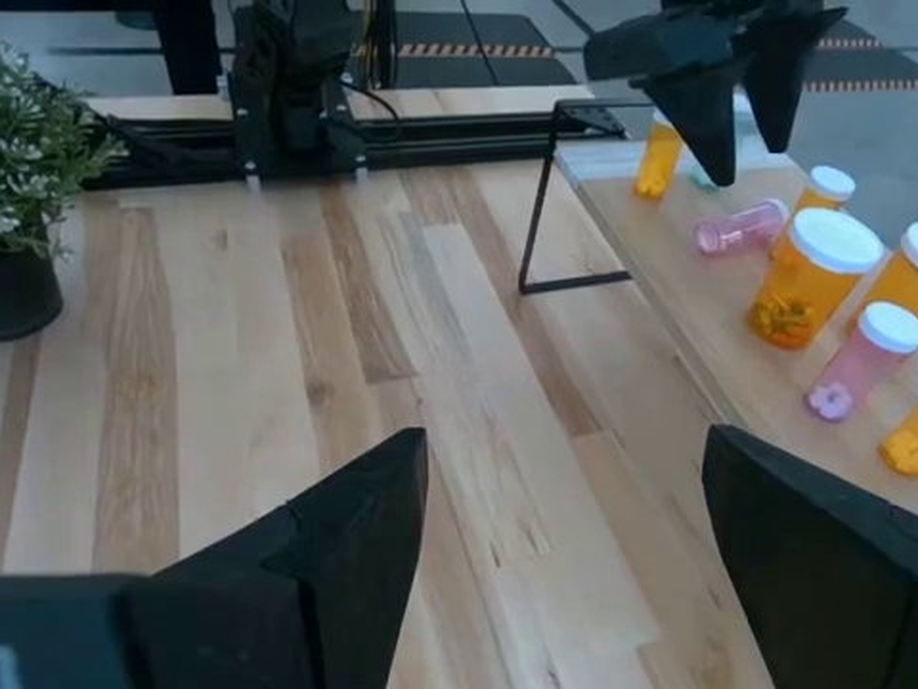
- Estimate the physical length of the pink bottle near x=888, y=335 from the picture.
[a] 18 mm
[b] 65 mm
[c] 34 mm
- b
